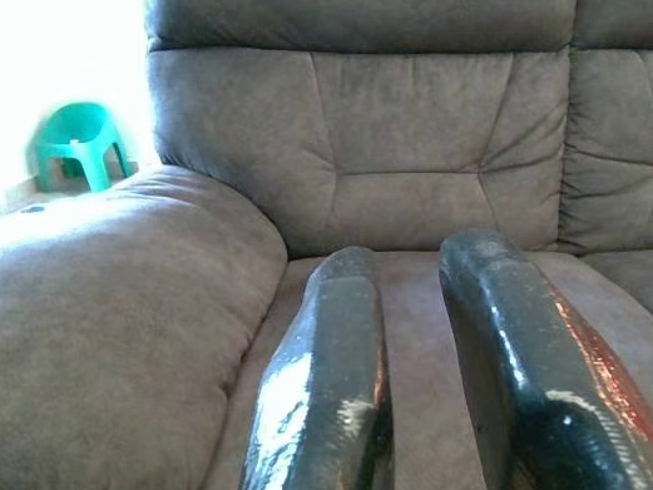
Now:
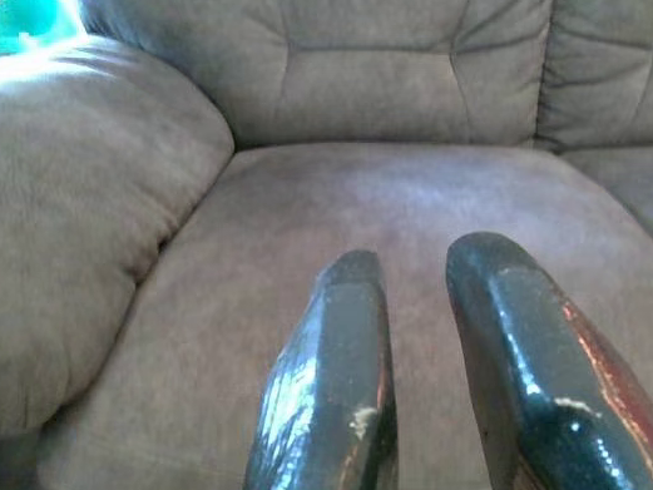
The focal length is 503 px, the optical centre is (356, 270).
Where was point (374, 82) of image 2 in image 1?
[412, 199]
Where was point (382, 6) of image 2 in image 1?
[419, 137]
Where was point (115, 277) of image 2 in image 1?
[216, 393]
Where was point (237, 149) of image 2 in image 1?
[290, 259]
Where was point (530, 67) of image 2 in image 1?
[550, 182]
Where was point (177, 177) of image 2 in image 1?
[251, 294]
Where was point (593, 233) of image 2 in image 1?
[625, 341]
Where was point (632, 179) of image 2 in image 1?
[652, 284]
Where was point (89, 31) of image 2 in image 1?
[164, 162]
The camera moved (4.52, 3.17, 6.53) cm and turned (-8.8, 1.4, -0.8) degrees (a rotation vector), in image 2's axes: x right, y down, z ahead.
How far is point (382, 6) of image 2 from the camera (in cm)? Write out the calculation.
Same point in image 1: (419, 137)
Lens distortion: small
Corrected for the turn = (419, 137) rotated by (8.8, -1.4, 0.8) degrees = (412, 52)
Shift in y = 52 - 6 = 46 px
Pixels from centre = 52 - 270 = -218 px
Depth = (focal length * move down - pixels from centre * move ahead) / shift = (503 * 3.17 - (-218) * 6.53) / 46 = (1594.51 - (-1423.54)) / 46 = 3018.05 / 46 = 65.6 cm
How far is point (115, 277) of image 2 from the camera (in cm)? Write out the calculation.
Same point in image 1: (216, 393)
Lens distortion: small
Corrected for the turn = (216, 393) rotated by (8.8, -1.4, 0.8) degrees = (205, 312)
Shift in x = 205 - 115 = 90 px
Pixels from centre = 205 - 356 = -151 px
Depth = (focal length * move right - pixels from centre * move ahead) / shift = (503 * 4.52 - (-151) * 6.53) / 90 = (2273.56 - (-986.03)) / 90 = 3259.59 / 90 = 36.2 cm
